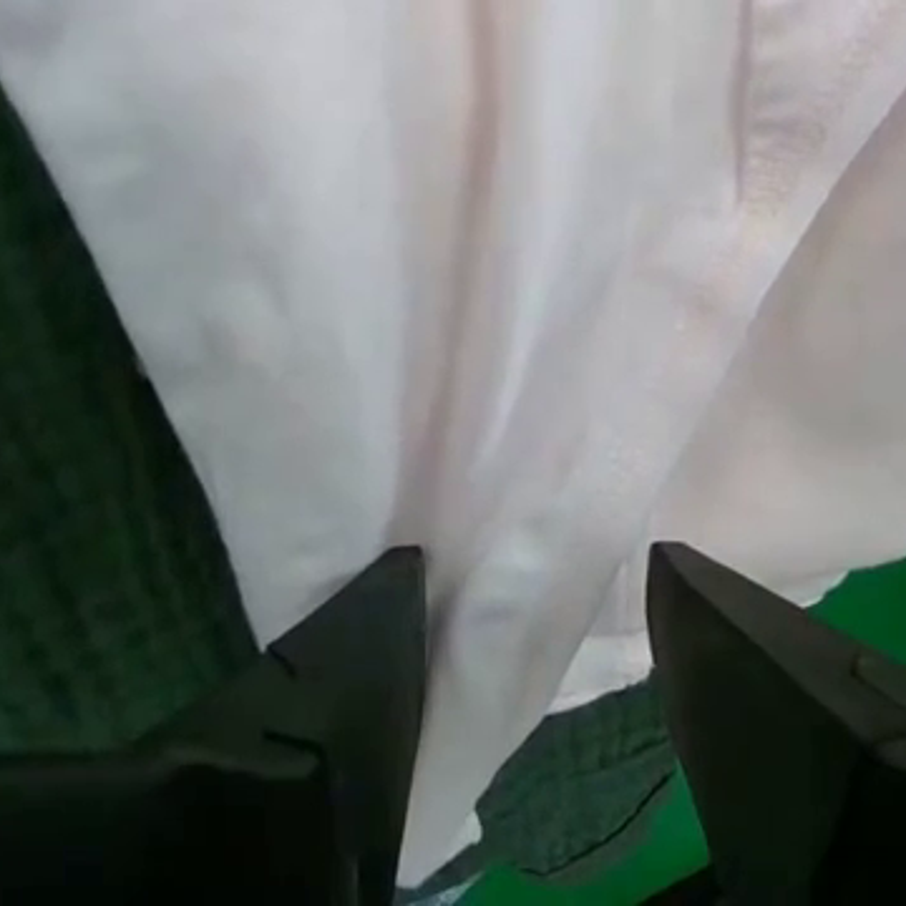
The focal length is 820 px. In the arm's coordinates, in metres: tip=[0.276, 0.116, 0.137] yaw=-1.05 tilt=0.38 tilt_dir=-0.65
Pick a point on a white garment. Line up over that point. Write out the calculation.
White garment: pixel (456, 217)
Where the gripper would land: (508, 564)
Gap right in the image: about -0.006 m
Gap up in the image: about 0.050 m
Image right, in the arm's axes = (cos(yaw), sin(yaw)) = (cos(-1.05), sin(-1.05)) = (0.498, -0.867)
Image up, in the arm's axes = (-sin(yaw), cos(yaw)) = (0.867, 0.498)
Move = gap right * image right + gap up * image up = -0.006 * (0.498, -0.867) + 0.050 * (0.867, 0.498) = (0.040, 0.030) m
Target = tip + move = (0.276, 0.116) + (0.040, 0.030) = (0.316, 0.146) m
Length of the move = sqrt(0.040^2 + 0.030^2) = 0.050 m
Lined up before moving (within 0.02 m)? 0.050 >= 0.02, so no
